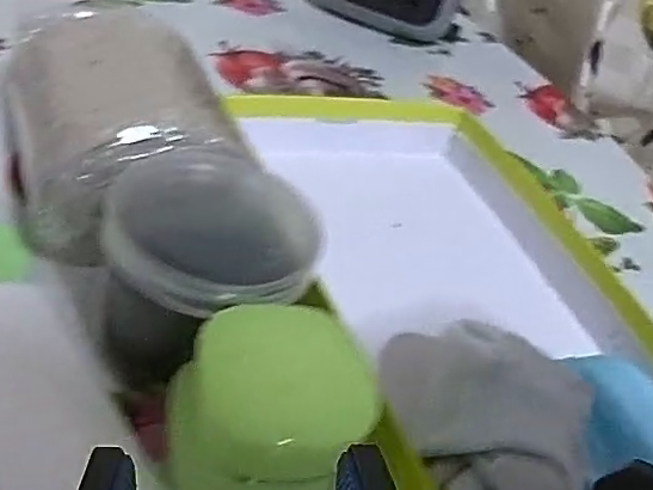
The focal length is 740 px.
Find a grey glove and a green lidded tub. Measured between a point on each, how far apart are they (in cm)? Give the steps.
Grey glove: at (496, 411), depth ≈ 21.1 cm
Green lidded tub: at (275, 423), depth ≈ 17.9 cm
Difference across the image ≈ 7.0 cm
Depth difference = 21.1 - 17.9 = 3.2 cm
Total distance = sqrt(difference across the image^2 + depth difference^2) = sqrt(7.0^2 + 3.2^2) = 7.7 cm
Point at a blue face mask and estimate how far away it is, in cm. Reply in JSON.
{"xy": [627, 411], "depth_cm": 23.6}
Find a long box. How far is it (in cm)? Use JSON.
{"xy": [543, 232], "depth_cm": 34.6}
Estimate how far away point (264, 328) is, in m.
0.200
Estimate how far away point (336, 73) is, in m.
0.472
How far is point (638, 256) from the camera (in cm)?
39.0
